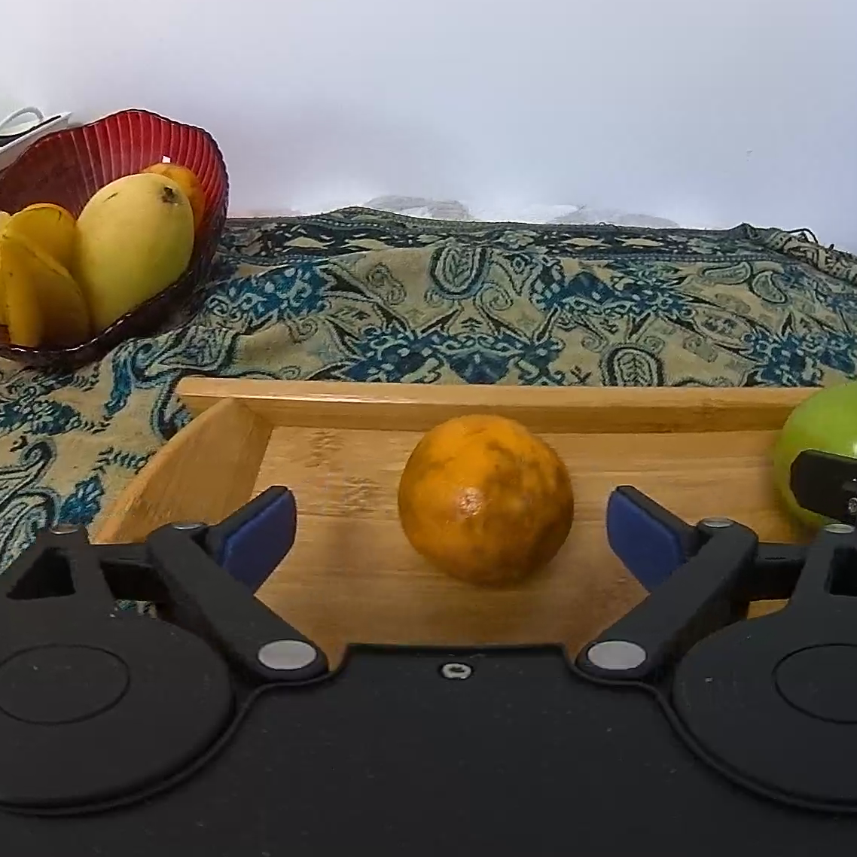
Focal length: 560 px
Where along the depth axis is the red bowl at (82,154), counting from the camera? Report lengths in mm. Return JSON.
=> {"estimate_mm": 364}
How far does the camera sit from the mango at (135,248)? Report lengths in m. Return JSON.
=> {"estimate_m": 0.273}
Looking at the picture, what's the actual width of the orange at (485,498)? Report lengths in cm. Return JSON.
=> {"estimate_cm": 5.3}
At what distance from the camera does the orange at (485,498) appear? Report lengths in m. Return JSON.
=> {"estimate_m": 0.149}
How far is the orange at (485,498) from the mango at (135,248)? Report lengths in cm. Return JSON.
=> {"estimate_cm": 24.4}
